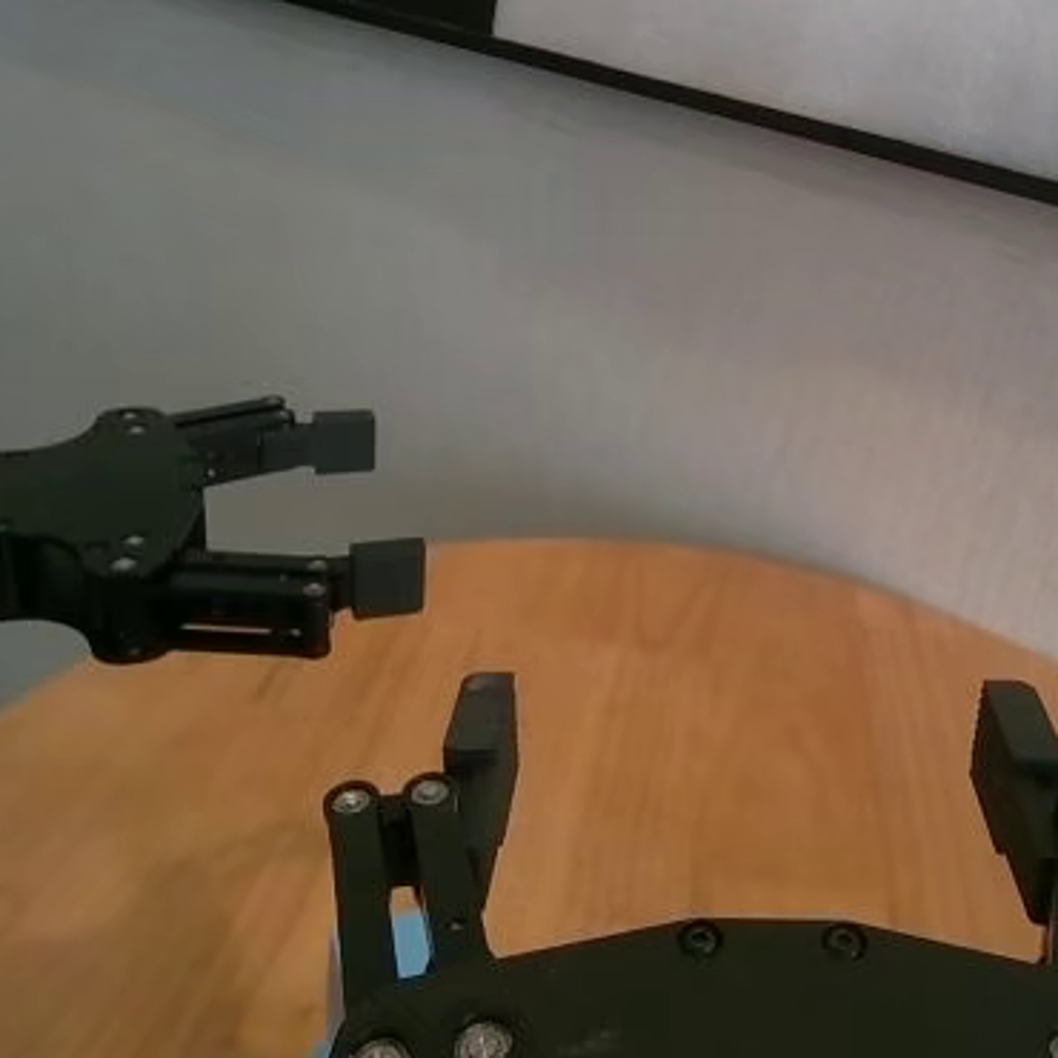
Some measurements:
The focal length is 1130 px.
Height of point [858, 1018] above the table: 23.4 cm.
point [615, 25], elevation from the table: 27.3 cm.
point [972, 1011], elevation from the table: 23.6 cm.
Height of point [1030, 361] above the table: 15.4 cm.
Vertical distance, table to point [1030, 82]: 28.9 cm.
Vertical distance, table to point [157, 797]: 0.0 cm.
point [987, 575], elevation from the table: 3.1 cm.
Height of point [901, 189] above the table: 22.1 cm.
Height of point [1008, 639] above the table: 0.0 cm.
